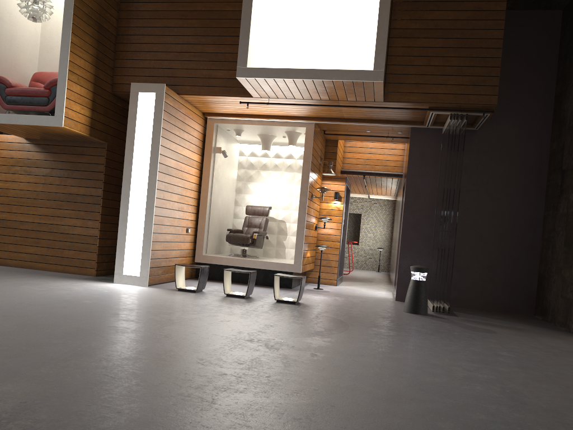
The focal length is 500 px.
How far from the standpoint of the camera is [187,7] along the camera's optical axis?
797 centimetres

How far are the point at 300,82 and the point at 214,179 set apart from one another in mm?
3268

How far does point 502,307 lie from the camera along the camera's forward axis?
8316 mm

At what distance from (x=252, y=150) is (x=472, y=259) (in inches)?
200

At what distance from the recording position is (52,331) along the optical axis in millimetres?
4056

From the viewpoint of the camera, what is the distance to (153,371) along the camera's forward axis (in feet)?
10.5

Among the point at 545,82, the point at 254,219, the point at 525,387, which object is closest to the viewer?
the point at 525,387

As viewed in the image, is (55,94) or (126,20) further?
(126,20)

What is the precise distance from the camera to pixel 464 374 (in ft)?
12.6

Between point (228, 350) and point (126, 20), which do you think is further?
point (126, 20)

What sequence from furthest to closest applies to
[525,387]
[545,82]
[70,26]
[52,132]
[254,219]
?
[254,219], [545,82], [52,132], [70,26], [525,387]

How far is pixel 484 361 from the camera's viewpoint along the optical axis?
4.40 meters

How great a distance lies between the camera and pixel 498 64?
7045 millimetres

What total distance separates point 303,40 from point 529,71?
12.5 feet

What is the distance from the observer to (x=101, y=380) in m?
2.94

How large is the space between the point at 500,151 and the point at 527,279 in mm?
2182

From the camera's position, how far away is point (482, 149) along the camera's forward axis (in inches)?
331

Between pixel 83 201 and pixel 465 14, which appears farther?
pixel 83 201

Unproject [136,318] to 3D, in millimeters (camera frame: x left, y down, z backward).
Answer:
(1487, 785, -4924)

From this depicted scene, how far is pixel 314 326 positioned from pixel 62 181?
539 cm

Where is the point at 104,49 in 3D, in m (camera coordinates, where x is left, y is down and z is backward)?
(2.90, -3.03, -7.91)

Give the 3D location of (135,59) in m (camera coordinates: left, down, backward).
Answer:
(2.48, -2.96, -8.15)

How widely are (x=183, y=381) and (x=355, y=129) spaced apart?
23.5 ft
